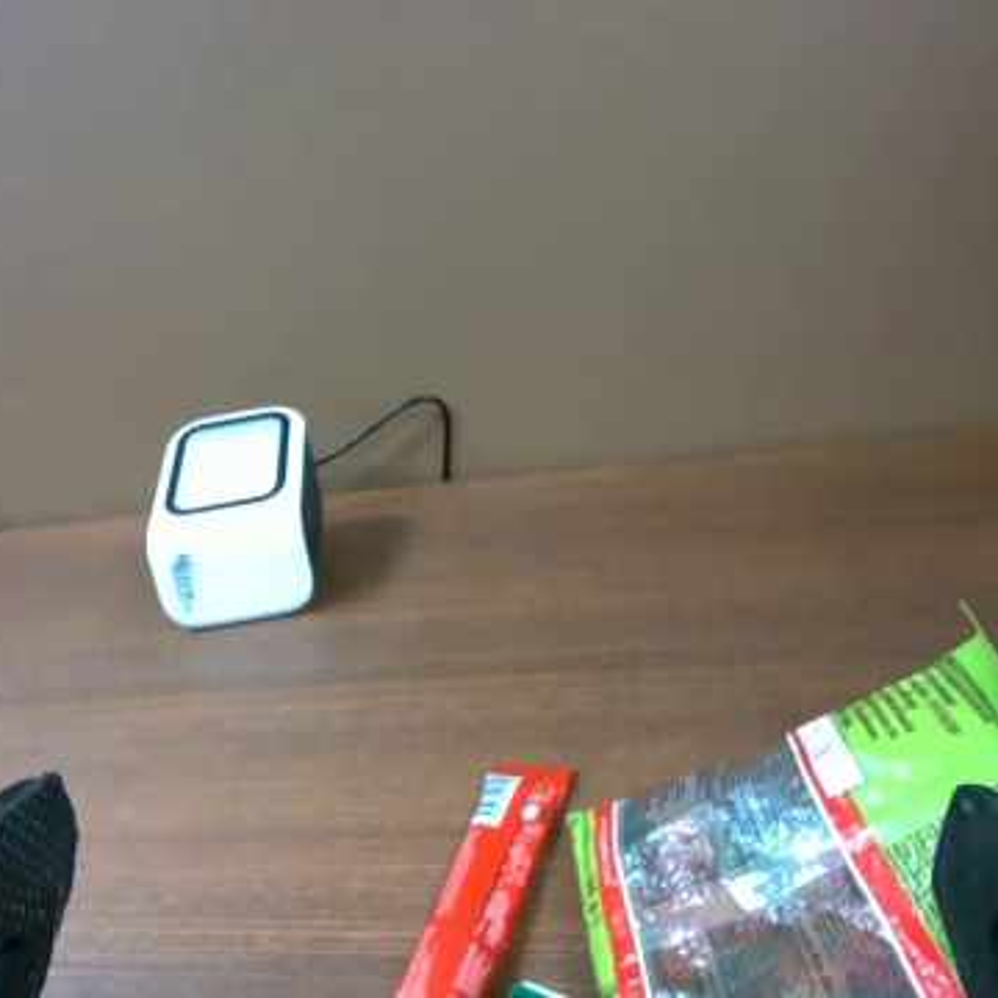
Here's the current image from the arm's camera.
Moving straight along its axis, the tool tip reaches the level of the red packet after 13.7 centimetres.
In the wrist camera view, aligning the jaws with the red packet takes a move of 1.3 centimetres left and 18.5 centimetres down.
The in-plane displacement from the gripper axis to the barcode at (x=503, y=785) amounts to 0.2 centimetres left and 18.2 centimetres down.
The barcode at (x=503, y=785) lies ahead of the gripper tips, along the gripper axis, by 20.5 centimetres.
